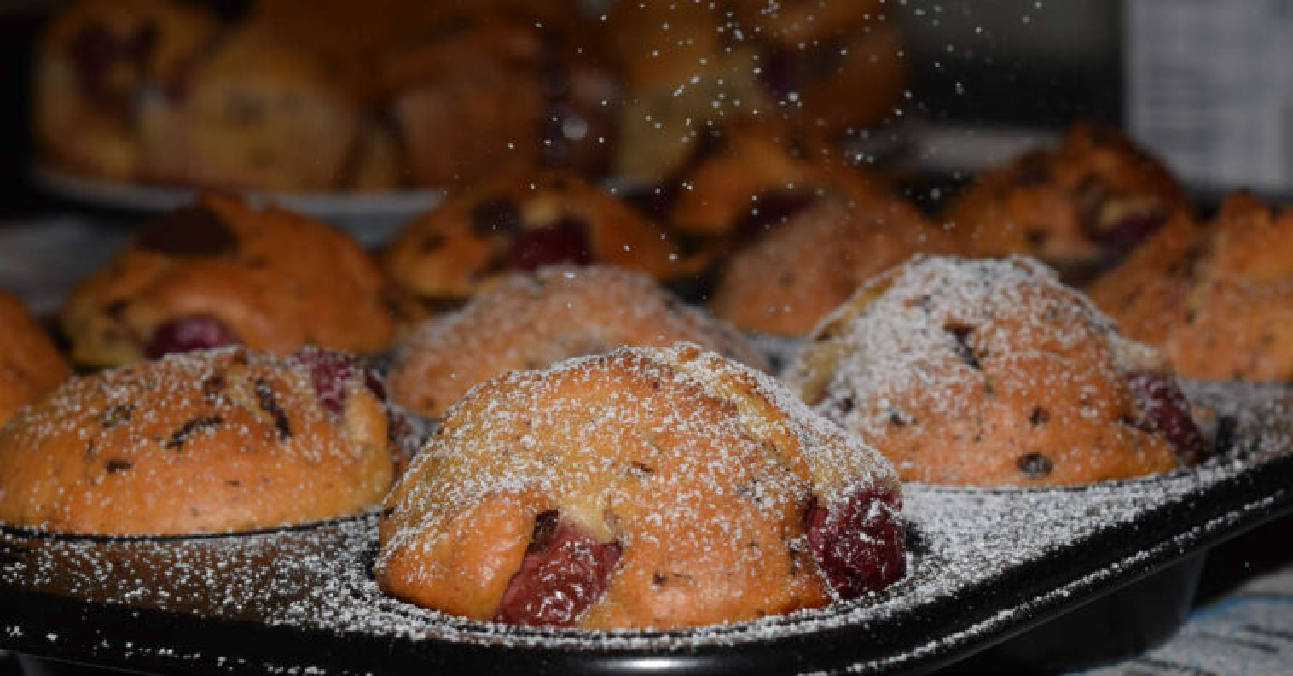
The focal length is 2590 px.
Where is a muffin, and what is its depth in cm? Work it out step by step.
Pixel: (640, 502)
Opposite edges: (384, 502), (896, 497)
Size in pixels = √((896 − 384)² + (502 − 497)²) = 512 px
Real size ≈ 7.4 cm
Distance from the camera = focal length × real size / size in pixels = 2590 × 7.4 / 512 = 37.4 cm
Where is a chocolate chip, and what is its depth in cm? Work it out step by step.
Pixel: (188, 234)
Opposite edges: (139, 236), (232, 233)
Size in pixels = √((232 − 139)² + (236 − 233)²) = 93 px
Real size ≈ 2.1 cm
Distance from the camera = focal length × real size / size in pixels = 2590 × 2.1 / 93 = 58.5 cm
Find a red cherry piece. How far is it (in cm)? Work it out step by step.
Pixel: (558, 576)
Opposite edges: (509, 623), (596, 540)
Size in pixels = √((596 − 509)² + (623 − 540)²) = 120 px
Real size ≈ 1.7 cm
Distance from the camera = focal length × real size / size in pixels = 2590 × 1.7 / 120 = 36.7 cm
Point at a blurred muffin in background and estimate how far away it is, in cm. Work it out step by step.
Pixel: (993, 379)
Opposite edges: (812, 338), (1201, 434)
Size in pixels = √((1201 − 812)² + (434 − 338)²) = 401 px
Real size ≈ 6.9 cm
Distance from the camera = focal length × real size / size in pixels = 2590 × 6.9 / 401 = 44.6 cm
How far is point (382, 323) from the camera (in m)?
0.588
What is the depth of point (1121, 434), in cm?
43.9
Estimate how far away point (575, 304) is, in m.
0.495
